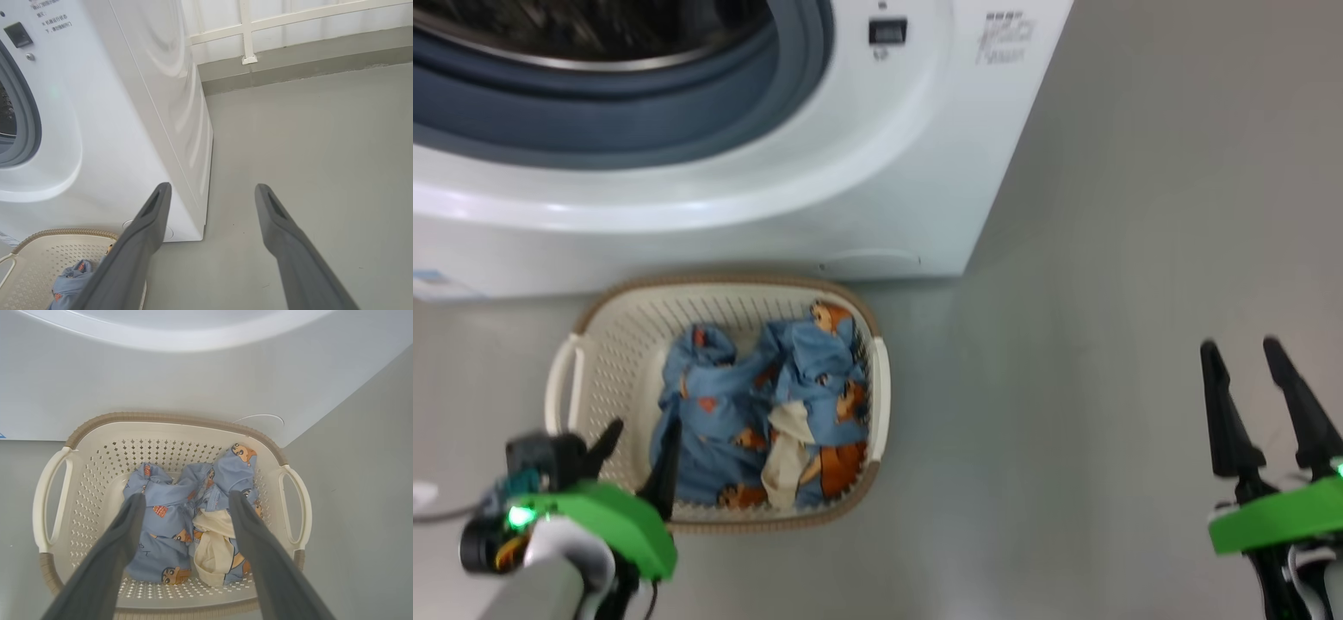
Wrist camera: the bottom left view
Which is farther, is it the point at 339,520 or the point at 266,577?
the point at 339,520

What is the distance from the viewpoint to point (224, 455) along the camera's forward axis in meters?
0.33

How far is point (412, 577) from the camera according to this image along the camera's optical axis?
465mm

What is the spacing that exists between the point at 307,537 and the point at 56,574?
270 millimetres

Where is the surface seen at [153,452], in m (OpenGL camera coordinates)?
(-0.085, 0.020, -0.333)

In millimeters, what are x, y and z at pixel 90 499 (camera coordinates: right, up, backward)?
(-159, -47, -279)

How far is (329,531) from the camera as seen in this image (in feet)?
1.47

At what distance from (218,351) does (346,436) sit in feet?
1.68

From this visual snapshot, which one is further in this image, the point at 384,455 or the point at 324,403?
the point at 384,455

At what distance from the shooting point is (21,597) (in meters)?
0.27

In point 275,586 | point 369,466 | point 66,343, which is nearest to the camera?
point 275,586

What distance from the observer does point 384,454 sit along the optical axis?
0.60m

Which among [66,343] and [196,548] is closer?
[66,343]

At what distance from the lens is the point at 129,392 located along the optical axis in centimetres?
24.9

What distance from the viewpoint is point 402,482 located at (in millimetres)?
572

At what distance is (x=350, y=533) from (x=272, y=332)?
0.44 meters

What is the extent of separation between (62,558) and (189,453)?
217mm

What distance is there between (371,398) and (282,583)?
0.85 meters

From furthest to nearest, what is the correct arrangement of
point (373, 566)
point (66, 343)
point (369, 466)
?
1. point (369, 466)
2. point (373, 566)
3. point (66, 343)

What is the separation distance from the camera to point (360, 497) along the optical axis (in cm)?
50.8

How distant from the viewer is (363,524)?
480 mm

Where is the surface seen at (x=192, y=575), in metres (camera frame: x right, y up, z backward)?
(-0.021, -0.162, -0.312)

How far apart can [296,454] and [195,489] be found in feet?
0.94
